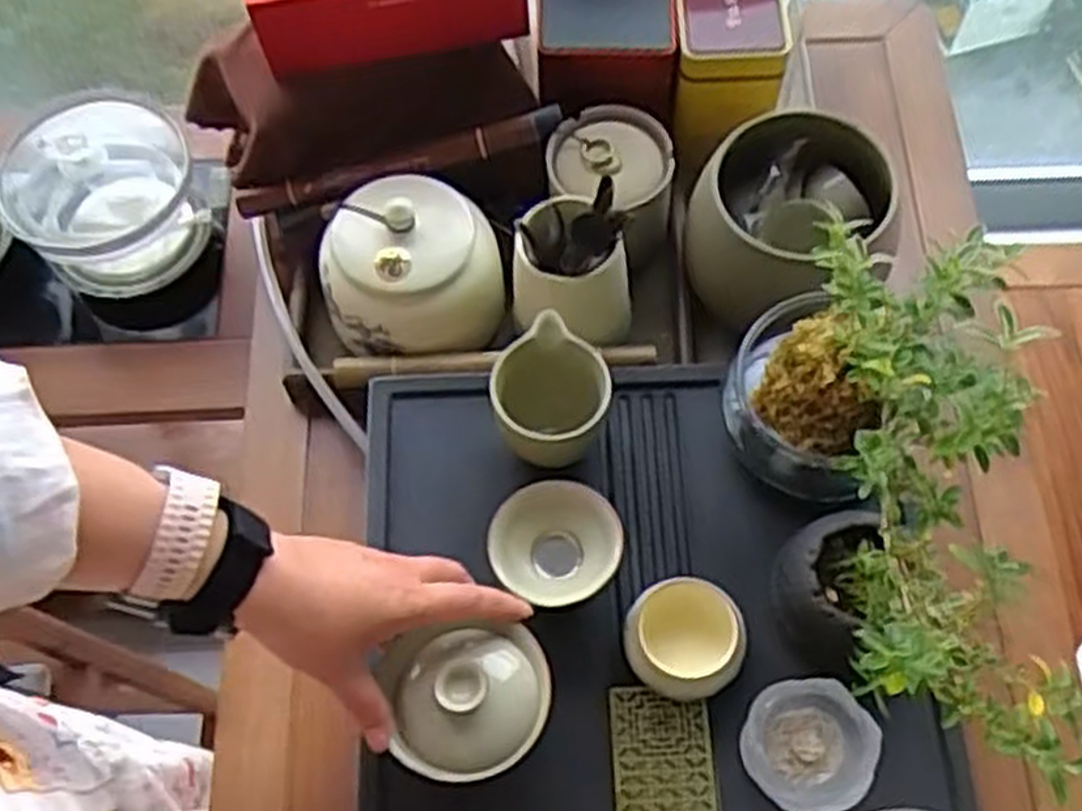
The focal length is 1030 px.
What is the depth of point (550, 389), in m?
0.641
